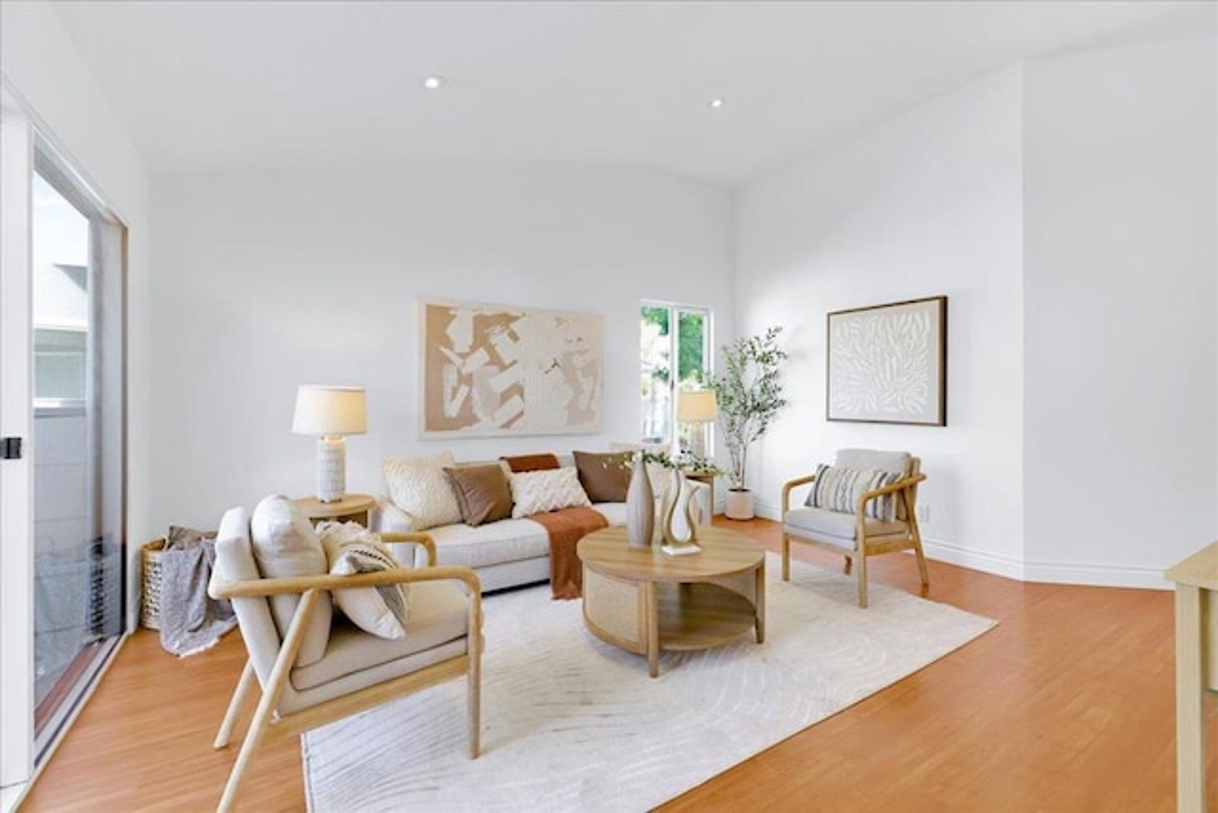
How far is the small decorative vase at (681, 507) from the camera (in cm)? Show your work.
Opposite edges: (677, 470), (679, 545)
Real size: about 38.6 cm
Size in the image = sqrt((679 - 677)^2 + (545 - 470)^2) = 75 px
Focal length: about 580 px
Depth = focal length * real size / size in the image = 580 * 38.6 / 75 = 298.5 cm
